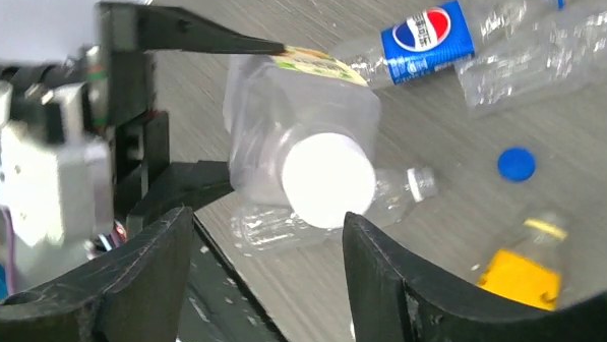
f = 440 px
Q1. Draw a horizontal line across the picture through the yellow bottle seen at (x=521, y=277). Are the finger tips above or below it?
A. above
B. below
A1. A

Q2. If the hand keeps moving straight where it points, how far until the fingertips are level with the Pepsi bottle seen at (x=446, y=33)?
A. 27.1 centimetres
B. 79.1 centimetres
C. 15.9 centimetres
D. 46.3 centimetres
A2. A

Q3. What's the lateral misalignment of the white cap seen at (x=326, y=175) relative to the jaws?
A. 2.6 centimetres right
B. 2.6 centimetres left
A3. A

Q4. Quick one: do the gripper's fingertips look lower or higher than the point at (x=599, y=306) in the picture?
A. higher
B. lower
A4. A

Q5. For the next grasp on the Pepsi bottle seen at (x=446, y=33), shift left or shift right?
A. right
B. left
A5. A

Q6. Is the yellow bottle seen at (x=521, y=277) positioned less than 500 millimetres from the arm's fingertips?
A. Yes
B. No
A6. A

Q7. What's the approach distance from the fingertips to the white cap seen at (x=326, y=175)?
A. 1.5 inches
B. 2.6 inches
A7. A

